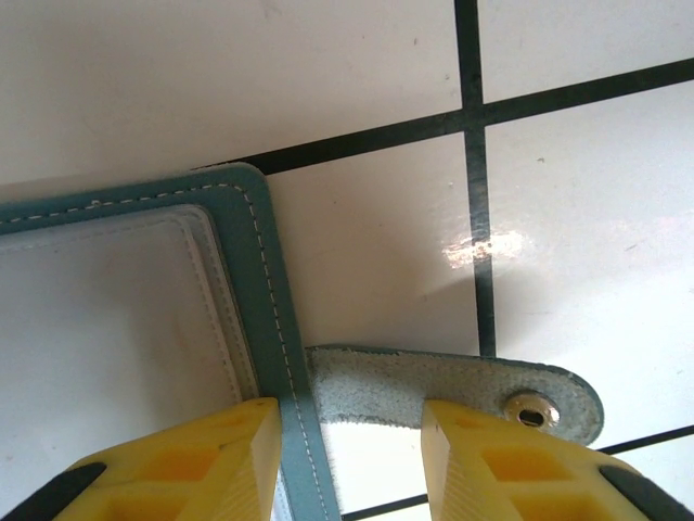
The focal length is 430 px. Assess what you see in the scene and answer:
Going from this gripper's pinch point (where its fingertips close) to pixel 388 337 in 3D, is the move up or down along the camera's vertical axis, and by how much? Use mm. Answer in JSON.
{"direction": "up", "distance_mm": 18}

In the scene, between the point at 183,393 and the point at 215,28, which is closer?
the point at 215,28

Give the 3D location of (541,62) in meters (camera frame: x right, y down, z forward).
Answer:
(0.035, -0.035, 0.075)

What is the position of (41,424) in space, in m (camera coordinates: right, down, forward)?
(-0.067, 0.035, 0.093)

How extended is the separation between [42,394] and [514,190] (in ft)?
0.350

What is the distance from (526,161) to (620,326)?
52 millimetres

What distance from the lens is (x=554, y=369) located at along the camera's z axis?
78mm

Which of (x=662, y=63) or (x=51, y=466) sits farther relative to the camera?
(x=51, y=466)

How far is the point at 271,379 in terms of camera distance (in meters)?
0.093

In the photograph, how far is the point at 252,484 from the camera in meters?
0.070

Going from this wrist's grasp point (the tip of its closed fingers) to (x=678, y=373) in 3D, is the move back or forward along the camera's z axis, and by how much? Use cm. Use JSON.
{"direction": "forward", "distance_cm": 1.9}

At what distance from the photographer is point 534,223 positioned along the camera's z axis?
88 mm

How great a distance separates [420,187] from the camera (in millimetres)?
82

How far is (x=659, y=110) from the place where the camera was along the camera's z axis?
0.267ft

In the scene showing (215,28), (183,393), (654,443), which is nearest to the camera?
(215,28)

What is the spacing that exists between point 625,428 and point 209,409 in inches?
4.42

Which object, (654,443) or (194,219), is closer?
(194,219)

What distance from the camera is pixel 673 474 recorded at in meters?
0.131

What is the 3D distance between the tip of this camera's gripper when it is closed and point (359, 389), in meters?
0.007

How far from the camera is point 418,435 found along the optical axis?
109 millimetres

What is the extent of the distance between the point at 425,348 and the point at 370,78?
59 mm

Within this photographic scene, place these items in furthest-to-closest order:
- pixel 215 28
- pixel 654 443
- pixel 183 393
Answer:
1. pixel 654 443
2. pixel 183 393
3. pixel 215 28

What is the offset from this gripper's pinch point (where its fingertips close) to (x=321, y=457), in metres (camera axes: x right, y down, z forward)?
(-0.007, 0.014, 0.012)

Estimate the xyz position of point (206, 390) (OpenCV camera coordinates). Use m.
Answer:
(-0.030, 0.028, 0.093)

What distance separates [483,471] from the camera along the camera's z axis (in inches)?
2.44

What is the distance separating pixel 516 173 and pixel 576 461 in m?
0.051

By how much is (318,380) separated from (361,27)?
0.230 ft
